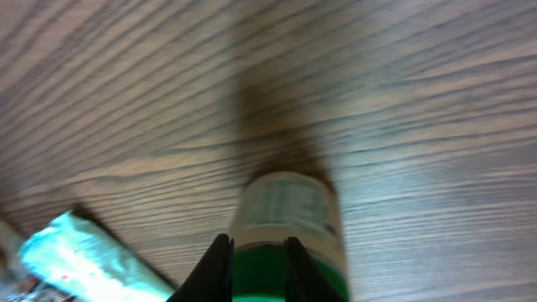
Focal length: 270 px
How far left or right of the fingertips is the green packet @ x=71, y=254 (millimeters)? Positive means right.

-144

How far away along the pointing direction is the green packet @ x=71, y=254 from the gripper fingertips (millimeters)?

76

Given the wrist camera frame, should the end effector be moved up or down to point directly at the green packet @ x=71, y=254?

down

